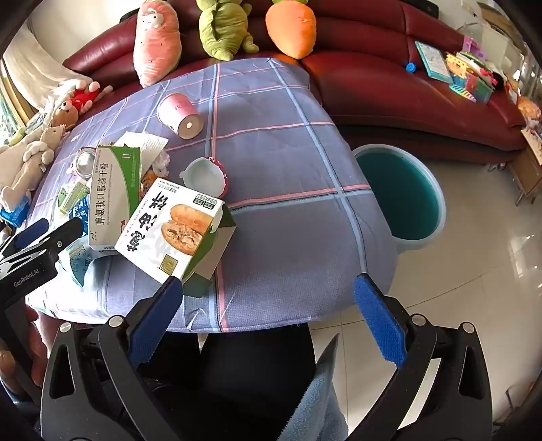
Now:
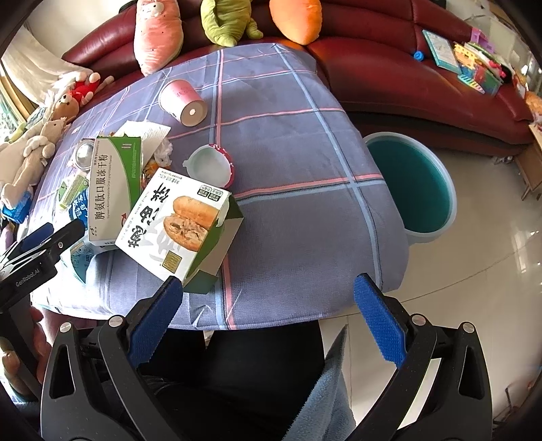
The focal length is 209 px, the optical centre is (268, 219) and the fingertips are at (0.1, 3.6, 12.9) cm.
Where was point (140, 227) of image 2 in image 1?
[139, 233]
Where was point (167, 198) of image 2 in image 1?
[165, 206]
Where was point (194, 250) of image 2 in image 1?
[190, 254]
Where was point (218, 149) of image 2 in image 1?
[213, 161]
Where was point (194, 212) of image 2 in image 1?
[190, 219]
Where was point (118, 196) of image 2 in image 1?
[118, 204]
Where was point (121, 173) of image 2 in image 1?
[121, 182]
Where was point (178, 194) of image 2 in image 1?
[175, 203]
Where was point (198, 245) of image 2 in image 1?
[193, 249]
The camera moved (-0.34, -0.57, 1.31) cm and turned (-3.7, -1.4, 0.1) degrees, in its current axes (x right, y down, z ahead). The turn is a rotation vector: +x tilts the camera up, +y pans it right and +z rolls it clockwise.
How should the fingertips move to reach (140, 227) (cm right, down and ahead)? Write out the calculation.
Match in image 1: (139, 233)
Lens distortion: too large to triangulate
Depth by eye ≈ 17.2 cm
Right of the camera ≈ -12.2 cm
Down from the camera ≈ 0.8 cm
From the fingertips = (right, down, depth) - fingertips = (-12.2, 0.8, 17.2) - (0.1, 3.6, 12.9) = (-12.3, -2.8, 4.3) cm
Is that point where the fingertips would close? no
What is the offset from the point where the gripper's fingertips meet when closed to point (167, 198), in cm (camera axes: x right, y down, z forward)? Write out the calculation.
Match in image 1: (165, 206)
Lens distortion: small
Corrected for the turn = (165, 206) rotated by (3.7, 1.4, -0.1) degrees = (171, 193)
Parallax in y = 193 - 198 = -5 px, too small to triangulate
Depth by eye ≈ 18.2 cm
Right of the camera ≈ -9.6 cm
Down from the camera ≈ -2.0 cm
From the fingertips = (right, down, depth) - fingertips = (-9.6, -2.0, 18.2) - (0.1, 3.6, 12.9) = (-9.7, -5.6, 5.3) cm
Is that point where the fingertips would close? no
